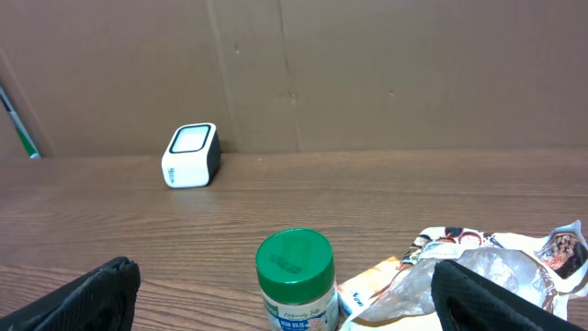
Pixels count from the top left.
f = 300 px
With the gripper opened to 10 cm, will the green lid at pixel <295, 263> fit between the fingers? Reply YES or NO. YES
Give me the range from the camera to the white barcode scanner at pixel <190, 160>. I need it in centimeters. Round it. 55 cm
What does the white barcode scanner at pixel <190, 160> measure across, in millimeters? 111 mm
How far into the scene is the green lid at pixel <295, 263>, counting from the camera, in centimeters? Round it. 24 cm
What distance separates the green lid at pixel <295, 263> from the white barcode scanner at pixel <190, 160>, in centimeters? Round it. 37 cm
